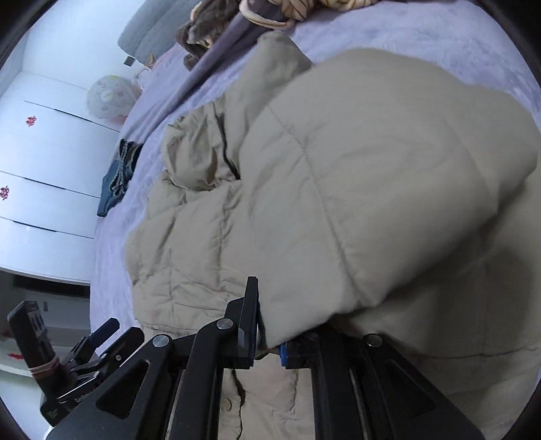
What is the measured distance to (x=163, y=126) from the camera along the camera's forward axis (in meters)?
0.457

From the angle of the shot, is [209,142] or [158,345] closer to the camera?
[158,345]

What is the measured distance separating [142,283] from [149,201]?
134 mm

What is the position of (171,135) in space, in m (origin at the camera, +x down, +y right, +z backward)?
(-0.128, -0.125, -0.237)

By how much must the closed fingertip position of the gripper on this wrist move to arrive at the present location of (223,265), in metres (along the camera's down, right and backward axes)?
(-0.010, -0.035, -0.038)

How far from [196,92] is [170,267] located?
403 millimetres

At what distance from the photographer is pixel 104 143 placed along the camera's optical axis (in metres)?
1.483

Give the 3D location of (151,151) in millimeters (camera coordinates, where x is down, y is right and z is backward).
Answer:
(-207, -291, -451)

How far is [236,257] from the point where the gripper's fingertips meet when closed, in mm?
41

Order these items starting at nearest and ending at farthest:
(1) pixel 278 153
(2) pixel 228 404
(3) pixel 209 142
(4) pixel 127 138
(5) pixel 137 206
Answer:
(1) pixel 278 153 → (2) pixel 228 404 → (3) pixel 209 142 → (5) pixel 137 206 → (4) pixel 127 138

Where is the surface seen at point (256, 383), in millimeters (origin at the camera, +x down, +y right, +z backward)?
(118, -6, -132)

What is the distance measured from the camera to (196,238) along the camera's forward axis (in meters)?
0.193

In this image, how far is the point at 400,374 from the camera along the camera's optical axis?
1.87 inches

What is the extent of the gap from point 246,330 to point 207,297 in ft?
0.362

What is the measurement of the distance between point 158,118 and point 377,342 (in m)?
0.662

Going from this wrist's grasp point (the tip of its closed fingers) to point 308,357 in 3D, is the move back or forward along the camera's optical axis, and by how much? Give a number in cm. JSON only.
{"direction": "back", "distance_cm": 6.2}

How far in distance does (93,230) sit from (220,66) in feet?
5.867

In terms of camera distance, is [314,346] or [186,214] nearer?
[314,346]

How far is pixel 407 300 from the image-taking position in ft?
0.235

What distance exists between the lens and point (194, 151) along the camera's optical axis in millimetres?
206

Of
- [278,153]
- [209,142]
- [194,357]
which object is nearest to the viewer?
[194,357]

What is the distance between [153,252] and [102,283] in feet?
1.993

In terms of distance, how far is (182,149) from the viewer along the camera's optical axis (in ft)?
0.697

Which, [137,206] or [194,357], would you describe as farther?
[137,206]

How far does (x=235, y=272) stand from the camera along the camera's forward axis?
15.9cm

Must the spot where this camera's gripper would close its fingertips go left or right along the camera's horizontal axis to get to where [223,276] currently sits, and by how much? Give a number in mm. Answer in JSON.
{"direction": "left", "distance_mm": 35}

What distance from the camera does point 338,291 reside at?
0.227 ft
